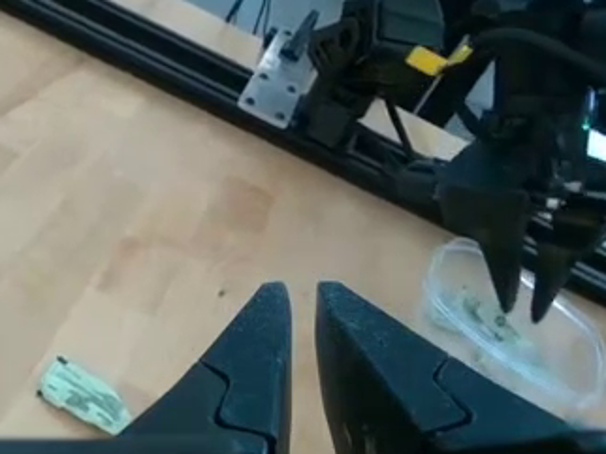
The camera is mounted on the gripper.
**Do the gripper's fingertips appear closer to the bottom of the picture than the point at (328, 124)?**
Yes.

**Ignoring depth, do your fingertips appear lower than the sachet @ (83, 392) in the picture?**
No.

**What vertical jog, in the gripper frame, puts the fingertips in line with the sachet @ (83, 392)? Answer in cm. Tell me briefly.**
The gripper should go 16 centimetres down.

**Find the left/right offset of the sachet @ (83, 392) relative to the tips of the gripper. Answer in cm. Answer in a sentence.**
In the left-right direction, the sachet @ (83, 392) is displaced from the claw by 10 centimetres left.

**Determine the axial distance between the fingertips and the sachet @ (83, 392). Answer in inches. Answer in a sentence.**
Measured along the approach axis, the fingertips are short of the sachet @ (83, 392) by 7 inches.

